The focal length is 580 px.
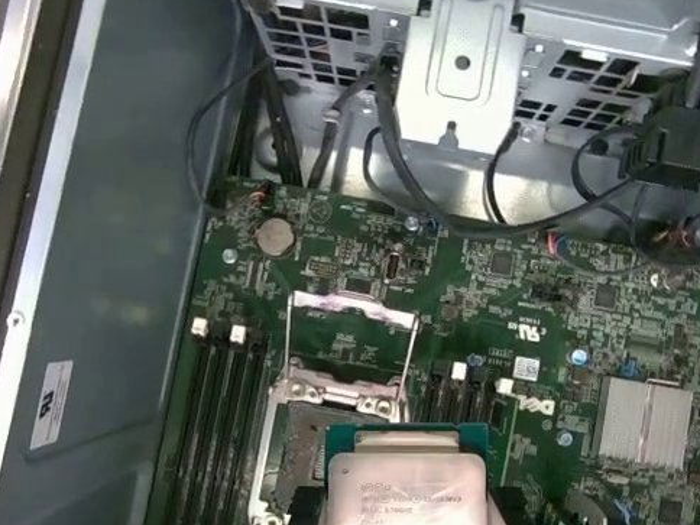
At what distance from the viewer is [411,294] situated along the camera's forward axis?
0.308 metres

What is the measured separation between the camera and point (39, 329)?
175mm

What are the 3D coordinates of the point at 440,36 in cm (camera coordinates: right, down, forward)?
(3.7, -9.3, 23.9)

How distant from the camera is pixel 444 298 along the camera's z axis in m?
0.307

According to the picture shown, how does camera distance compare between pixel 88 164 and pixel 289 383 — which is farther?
pixel 289 383

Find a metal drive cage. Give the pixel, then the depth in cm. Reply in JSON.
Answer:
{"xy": [473, 23], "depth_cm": 23.9}

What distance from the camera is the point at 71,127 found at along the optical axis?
173 mm

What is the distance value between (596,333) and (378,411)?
0.124m

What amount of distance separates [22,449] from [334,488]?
0.361ft

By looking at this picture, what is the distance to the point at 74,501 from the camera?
23.1 centimetres

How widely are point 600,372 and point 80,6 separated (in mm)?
280

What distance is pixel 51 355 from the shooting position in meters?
0.197

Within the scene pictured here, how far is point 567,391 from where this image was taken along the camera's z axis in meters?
0.297

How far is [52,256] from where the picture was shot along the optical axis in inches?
6.81

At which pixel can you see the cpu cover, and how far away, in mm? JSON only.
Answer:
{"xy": [343, 394], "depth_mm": 297}

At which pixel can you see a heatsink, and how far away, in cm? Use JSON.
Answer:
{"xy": [645, 421], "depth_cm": 28.4}

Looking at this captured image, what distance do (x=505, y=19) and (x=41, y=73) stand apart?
0.173 m

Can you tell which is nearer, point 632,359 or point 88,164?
point 88,164

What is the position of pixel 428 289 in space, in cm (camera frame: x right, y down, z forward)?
(4.3, 1.5, 30.8)

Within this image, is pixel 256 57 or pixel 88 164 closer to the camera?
pixel 88 164
